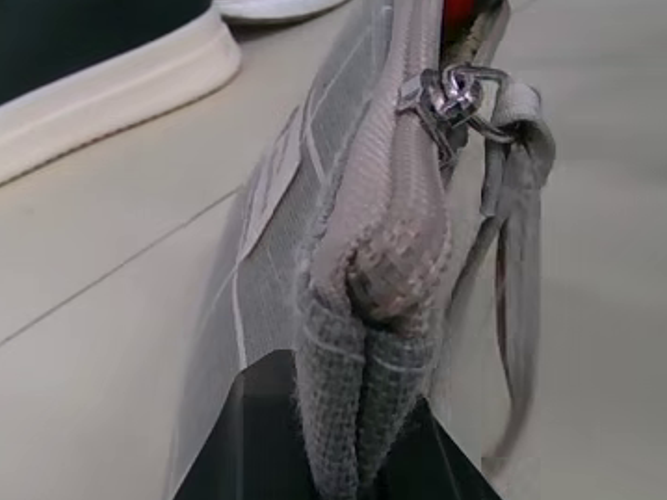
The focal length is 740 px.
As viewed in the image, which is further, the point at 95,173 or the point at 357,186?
the point at 95,173

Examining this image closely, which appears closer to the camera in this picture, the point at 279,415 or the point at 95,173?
the point at 279,415

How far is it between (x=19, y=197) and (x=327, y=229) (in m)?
0.329

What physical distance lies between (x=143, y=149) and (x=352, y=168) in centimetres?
31.8

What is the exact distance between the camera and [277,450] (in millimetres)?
65

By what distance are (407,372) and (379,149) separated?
24 millimetres

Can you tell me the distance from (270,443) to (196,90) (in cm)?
36.8

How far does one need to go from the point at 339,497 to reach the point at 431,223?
0.026 m

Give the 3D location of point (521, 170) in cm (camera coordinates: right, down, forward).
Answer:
(2.8, -1.2, 11.9)

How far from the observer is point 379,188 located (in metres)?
0.069

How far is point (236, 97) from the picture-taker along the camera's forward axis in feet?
1.339

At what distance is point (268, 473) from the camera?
6.3 centimetres

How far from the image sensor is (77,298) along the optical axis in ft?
0.869

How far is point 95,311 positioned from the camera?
0.837 feet

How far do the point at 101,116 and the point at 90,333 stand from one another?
0.590ft

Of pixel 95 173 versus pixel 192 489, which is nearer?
pixel 192 489

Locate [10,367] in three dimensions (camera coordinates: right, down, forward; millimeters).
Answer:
(-110, 40, 236)

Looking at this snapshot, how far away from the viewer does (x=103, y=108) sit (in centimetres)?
38.6

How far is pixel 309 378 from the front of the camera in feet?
0.213

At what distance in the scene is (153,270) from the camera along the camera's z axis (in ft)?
0.885

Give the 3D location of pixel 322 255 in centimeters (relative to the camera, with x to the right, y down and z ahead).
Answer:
(-0.1, 0.1, 6.4)
